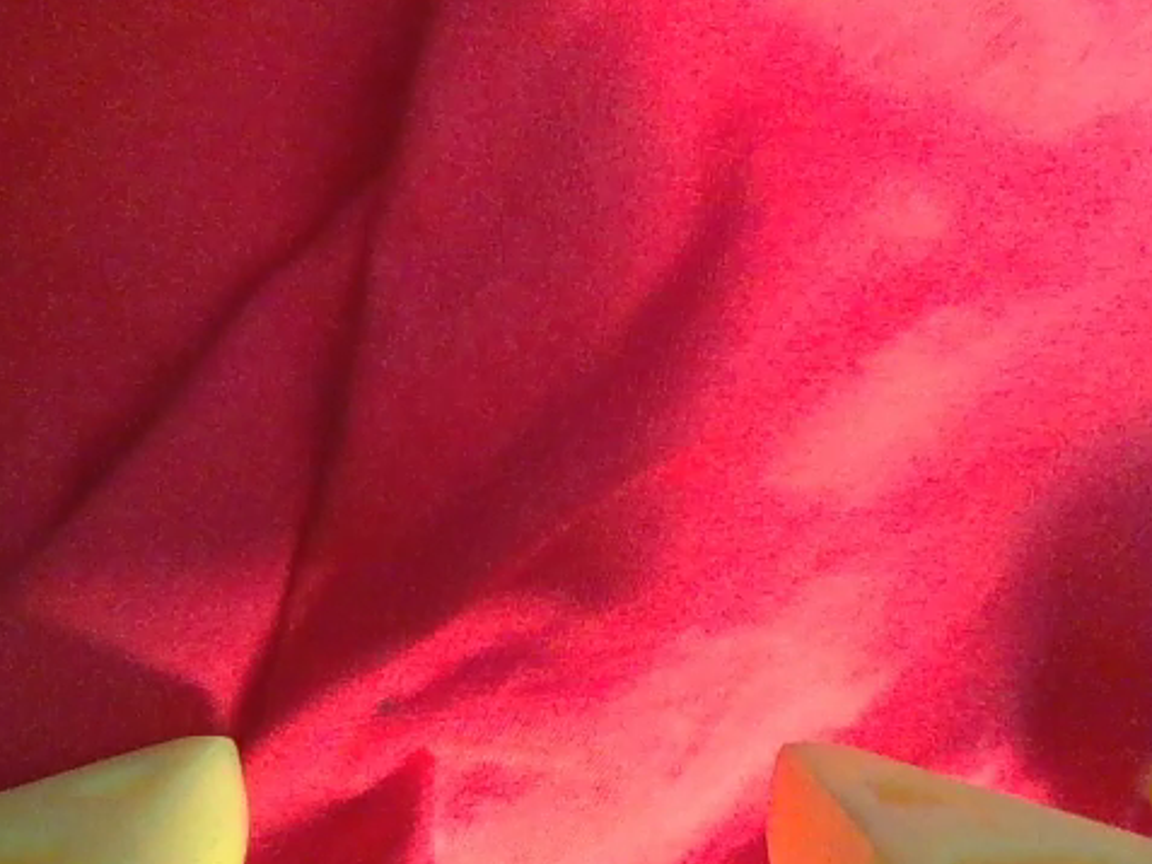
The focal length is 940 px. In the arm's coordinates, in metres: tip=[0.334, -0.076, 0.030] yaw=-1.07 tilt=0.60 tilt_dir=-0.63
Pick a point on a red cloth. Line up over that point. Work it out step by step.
Red cloth: pixel (522, 348)
Spot straight below the gripper: (451, 739)
Offset right in the picture ≈ 0.011 m
Offset up in the picture ≈ 0.042 m
Picture right, in the arm's axes = (cos(yaw), sin(yaw)) = (cos(-1.07), sin(-1.07)) = (0.480, -0.877)
Picture up, in the arm's axes = (-sin(yaw), cos(yaw)) = (0.877, 0.480)
Move = offset right × picture right + offset up × picture up = 0.011 × (0.480, -0.877) + 0.042 × (0.877, 0.480) = (0.042, 0.011) m
Target = tip + move = (0.334, -0.076) + (0.042, 0.011) = (0.376, -0.065) m
Distance to move = √(0.042² + 0.011²) = 0.043 m
Lined up before moving (within 0.02 m)? 0.043 ≥ 0.02, so no
